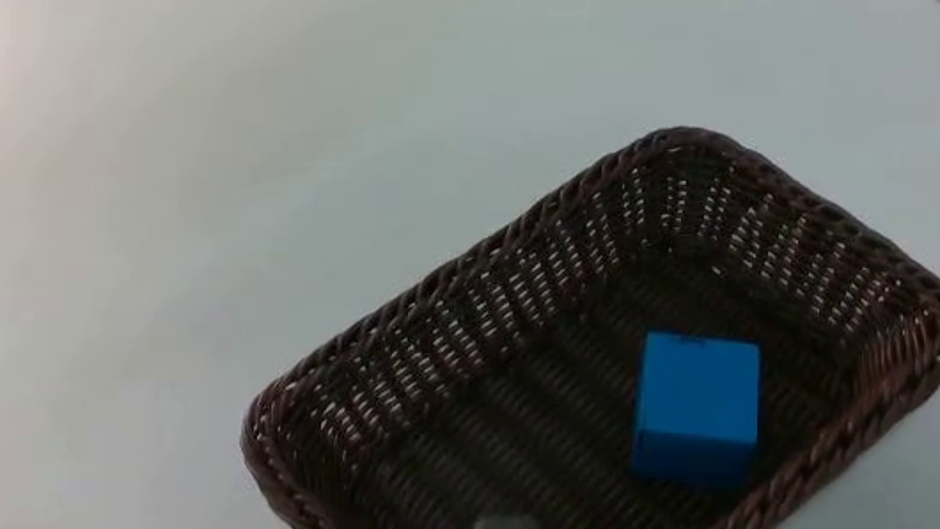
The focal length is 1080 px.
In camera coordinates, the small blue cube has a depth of 47.4 centimetres.
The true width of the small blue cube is 5.2 centimetres.
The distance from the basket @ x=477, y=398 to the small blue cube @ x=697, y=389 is 12.0 centimetres.
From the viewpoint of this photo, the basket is 54.3 centimetres away.
